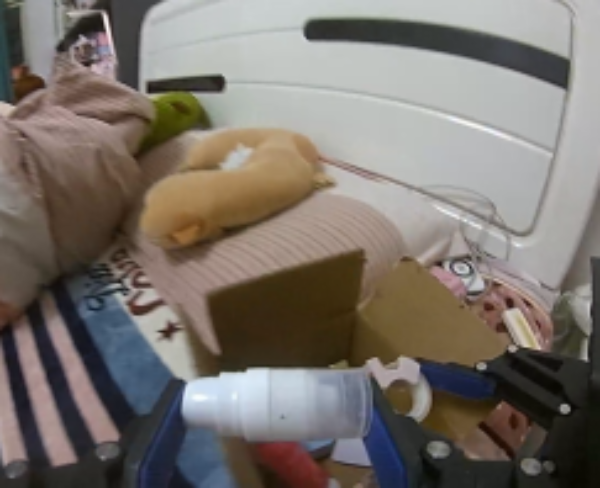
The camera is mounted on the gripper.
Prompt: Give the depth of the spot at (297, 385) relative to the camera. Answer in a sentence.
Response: The spot at (297, 385) lies at roughly 10 centimetres from the camera.

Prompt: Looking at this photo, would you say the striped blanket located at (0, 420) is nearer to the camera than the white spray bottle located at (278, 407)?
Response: no

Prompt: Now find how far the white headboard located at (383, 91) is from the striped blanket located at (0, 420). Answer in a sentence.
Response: The distance separating the striped blanket located at (0, 420) and the white headboard located at (383, 91) is roughly 83 centimetres.

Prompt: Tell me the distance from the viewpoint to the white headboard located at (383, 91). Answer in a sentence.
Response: The camera sees the white headboard located at (383, 91) at a depth of 58 centimetres.

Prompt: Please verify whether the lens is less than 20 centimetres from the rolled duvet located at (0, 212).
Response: no

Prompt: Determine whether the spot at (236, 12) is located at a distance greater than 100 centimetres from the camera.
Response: no

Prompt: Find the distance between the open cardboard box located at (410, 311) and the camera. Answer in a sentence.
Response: In camera coordinates, the open cardboard box located at (410, 311) has a depth of 26 centimetres.

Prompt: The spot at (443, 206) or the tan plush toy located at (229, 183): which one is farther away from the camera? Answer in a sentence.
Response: In this photo, of the spot at (443, 206) and the tan plush toy located at (229, 183), the more distant one is the spot at (443, 206).

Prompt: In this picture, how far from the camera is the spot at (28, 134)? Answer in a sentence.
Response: The z-distance from the camera to the spot at (28, 134) is 39 centimetres.

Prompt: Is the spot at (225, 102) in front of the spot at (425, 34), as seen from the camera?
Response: no

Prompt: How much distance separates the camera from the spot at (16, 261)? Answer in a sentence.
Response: Looking through the camera, the spot at (16, 261) is about 38 centimetres away.

